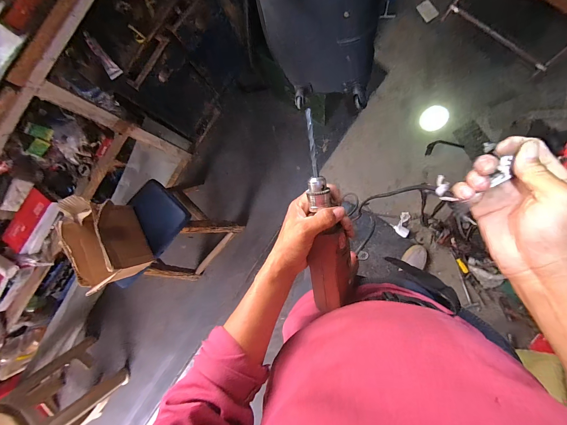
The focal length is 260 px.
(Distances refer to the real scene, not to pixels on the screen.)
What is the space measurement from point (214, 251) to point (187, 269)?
5.45 inches

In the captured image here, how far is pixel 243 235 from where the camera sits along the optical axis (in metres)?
1.20

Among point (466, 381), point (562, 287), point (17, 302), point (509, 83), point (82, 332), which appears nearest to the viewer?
point (466, 381)

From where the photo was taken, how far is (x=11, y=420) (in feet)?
3.35

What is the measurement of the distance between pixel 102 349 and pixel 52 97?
3.860 ft

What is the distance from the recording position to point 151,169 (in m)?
1.09

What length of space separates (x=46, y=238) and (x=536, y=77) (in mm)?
1972

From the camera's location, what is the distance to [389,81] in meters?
1.15

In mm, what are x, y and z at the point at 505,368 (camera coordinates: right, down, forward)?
(183, 129, 213)

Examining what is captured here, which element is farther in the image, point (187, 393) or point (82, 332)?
point (82, 332)

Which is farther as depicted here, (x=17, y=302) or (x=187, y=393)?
(x=17, y=302)

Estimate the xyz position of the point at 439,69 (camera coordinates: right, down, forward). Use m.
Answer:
(0.679, -0.624, 1.125)

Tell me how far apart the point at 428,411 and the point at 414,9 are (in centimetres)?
146.8

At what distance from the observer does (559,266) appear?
0.22 metres

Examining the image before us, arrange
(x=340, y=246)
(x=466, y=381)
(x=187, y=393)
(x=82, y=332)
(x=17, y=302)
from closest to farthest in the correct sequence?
(x=466, y=381) < (x=187, y=393) < (x=340, y=246) < (x=17, y=302) < (x=82, y=332)

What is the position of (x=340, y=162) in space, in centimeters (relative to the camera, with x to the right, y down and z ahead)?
(26.6, -23.2, 120.8)

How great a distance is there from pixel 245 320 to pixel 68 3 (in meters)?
0.74

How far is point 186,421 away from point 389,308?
0.24 metres

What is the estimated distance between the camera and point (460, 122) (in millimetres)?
1136

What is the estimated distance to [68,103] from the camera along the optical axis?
64.4 cm

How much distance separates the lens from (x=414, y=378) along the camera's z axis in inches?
8.17

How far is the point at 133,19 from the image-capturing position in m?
0.72
